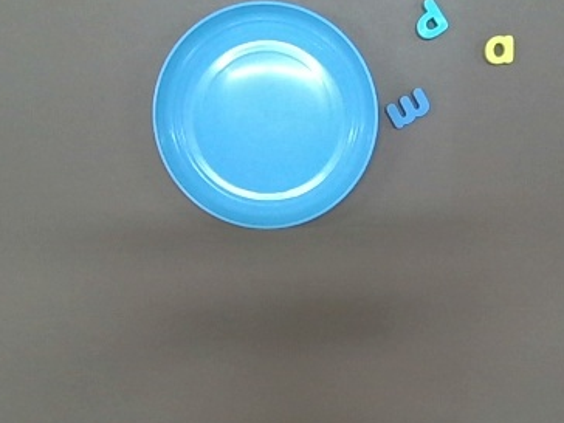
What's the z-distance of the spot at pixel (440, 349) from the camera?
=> The depth at the spot at pixel (440, 349) is 590 mm.
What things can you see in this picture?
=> I can see a plate and three small letter-shaped pieces on a plain surface.
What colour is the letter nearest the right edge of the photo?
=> The letter nearest the right edge is yellow.
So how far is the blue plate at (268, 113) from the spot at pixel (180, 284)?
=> The actual distance between the blue plate at (268, 113) and the spot at pixel (180, 284) is close to 185 mm.
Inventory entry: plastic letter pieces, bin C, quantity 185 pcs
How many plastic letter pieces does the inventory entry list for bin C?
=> 185 pcs
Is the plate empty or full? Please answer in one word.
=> Empty
